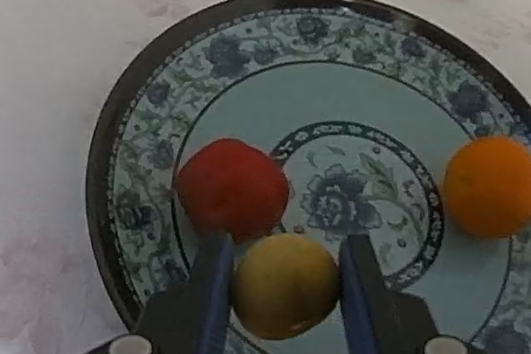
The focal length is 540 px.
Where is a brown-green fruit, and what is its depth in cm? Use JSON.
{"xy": [285, 288], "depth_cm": 10.9}
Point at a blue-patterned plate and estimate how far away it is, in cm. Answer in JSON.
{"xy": [353, 91], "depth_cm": 21.1}
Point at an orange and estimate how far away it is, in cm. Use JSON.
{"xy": [493, 182], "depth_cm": 16.4}
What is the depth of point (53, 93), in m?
0.19
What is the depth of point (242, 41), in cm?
20.6
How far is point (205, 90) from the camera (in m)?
0.19
